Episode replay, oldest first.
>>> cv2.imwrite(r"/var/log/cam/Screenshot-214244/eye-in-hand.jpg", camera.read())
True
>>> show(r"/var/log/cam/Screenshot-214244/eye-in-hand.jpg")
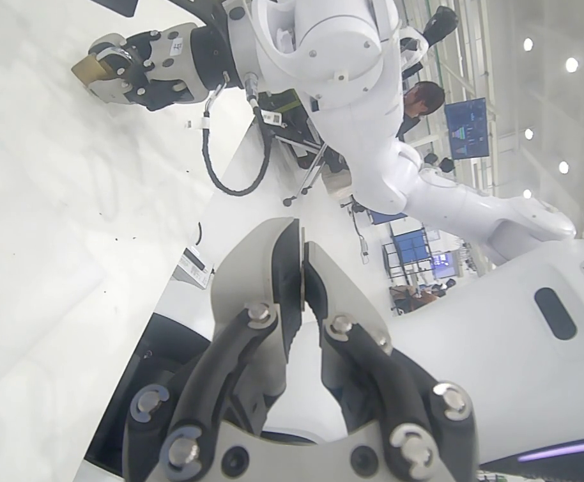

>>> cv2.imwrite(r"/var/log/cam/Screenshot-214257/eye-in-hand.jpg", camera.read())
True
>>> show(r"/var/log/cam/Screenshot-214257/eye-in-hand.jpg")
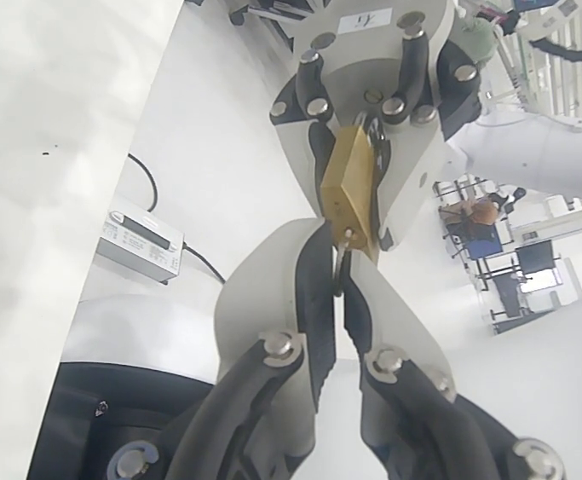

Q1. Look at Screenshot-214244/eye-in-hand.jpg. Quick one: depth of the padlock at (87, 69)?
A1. 1.0 ft

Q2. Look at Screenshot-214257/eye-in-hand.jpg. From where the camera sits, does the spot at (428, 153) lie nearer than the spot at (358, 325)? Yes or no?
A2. no

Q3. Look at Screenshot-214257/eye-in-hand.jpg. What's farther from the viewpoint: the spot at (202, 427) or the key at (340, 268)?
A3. the key at (340, 268)

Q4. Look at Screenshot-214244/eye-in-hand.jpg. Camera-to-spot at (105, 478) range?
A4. 1.5 ft

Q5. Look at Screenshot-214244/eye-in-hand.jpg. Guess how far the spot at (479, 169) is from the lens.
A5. 17.1 ft

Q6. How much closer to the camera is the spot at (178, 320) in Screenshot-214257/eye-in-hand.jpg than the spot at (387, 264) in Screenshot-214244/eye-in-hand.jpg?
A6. 14.4 ft

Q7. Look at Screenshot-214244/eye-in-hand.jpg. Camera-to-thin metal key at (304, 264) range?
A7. 0.4 ft

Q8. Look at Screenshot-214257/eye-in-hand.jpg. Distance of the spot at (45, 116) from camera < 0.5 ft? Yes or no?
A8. no

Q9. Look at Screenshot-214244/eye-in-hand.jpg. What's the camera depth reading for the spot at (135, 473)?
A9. 0.2 ft

